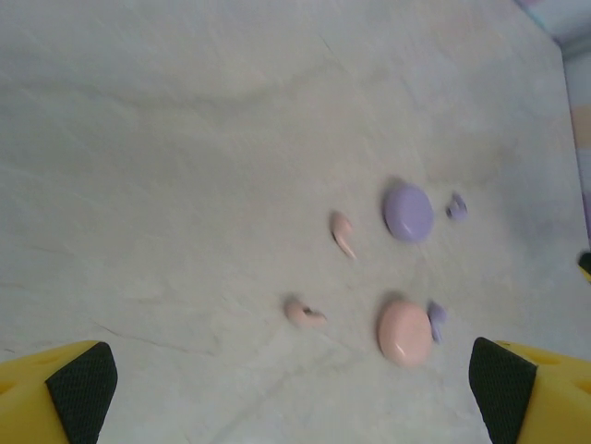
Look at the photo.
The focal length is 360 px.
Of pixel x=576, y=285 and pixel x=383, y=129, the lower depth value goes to pixel x=383, y=129.
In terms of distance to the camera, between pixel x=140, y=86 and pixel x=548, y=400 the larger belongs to pixel x=140, y=86.
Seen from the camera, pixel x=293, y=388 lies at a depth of 22.6 cm.
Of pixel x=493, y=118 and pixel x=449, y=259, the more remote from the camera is pixel x=493, y=118.
